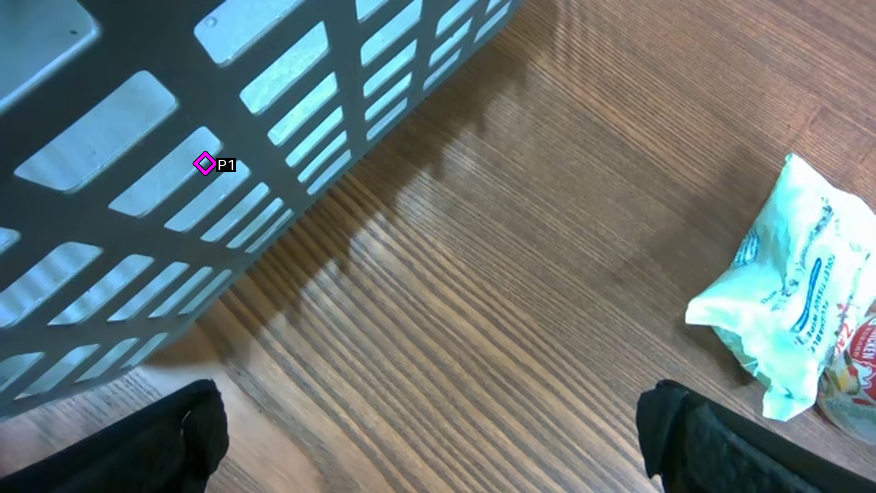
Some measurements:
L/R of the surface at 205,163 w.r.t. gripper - left
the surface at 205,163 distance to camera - 11cm
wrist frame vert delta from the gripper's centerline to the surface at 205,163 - up by 4cm
